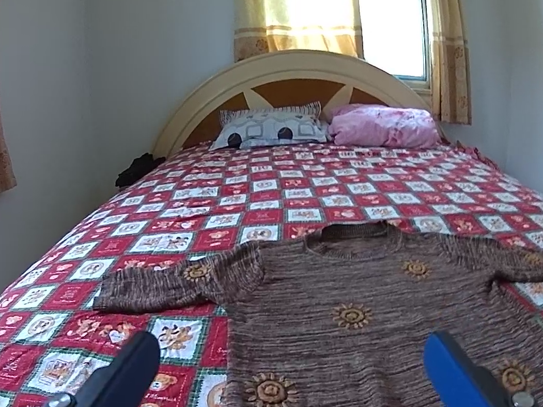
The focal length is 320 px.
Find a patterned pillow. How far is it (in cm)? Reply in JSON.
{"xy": [271, 128], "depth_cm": 156.1}
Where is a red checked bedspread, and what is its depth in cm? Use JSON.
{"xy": [93, 304], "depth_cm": 42.2}
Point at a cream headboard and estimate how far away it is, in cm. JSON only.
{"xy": [299, 69], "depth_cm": 166.3}
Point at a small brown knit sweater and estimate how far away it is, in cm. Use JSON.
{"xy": [351, 356], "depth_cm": 34.1}
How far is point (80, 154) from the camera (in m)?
1.65
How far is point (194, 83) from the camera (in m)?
1.74
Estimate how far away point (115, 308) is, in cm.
42.4
